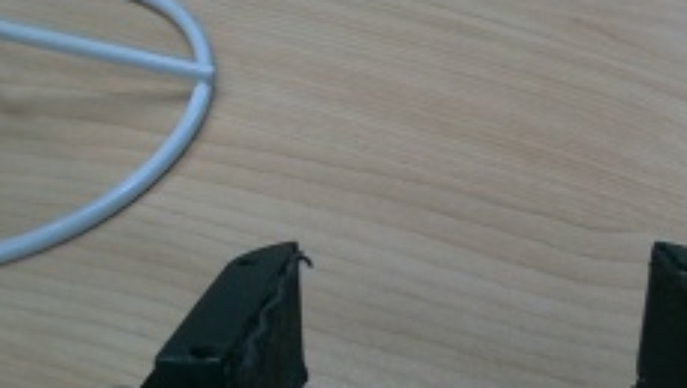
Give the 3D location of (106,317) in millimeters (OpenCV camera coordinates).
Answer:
(-57, 31, 164)

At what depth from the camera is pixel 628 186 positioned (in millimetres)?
182

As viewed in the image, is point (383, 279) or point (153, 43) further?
point (153, 43)

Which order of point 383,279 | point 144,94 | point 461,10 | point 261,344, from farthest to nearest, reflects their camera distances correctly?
point 461,10
point 144,94
point 383,279
point 261,344

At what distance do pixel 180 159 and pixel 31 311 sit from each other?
0.192 feet

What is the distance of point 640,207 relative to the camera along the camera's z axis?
177 mm

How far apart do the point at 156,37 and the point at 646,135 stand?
16.9 cm

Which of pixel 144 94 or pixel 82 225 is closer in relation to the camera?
pixel 82 225

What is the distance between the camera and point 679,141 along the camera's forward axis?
0.19m

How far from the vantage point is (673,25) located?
23.3 cm

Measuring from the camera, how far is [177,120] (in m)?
0.21

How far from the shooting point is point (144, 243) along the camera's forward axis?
0.18m

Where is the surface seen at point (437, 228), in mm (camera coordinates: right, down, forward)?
(26, 10, 176)

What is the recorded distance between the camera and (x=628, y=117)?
20.1 centimetres

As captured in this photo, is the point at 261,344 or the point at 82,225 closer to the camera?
the point at 261,344

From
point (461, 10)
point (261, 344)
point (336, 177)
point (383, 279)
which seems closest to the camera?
point (261, 344)

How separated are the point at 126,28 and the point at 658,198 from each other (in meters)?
0.19

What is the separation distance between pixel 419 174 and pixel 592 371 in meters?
0.07

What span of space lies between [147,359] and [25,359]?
0.094 ft

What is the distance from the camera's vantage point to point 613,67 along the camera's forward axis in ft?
0.72

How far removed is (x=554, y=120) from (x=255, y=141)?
9.3 centimetres

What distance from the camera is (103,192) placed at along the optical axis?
0.19 m

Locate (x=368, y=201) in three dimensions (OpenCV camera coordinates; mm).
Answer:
(8, 2, 184)
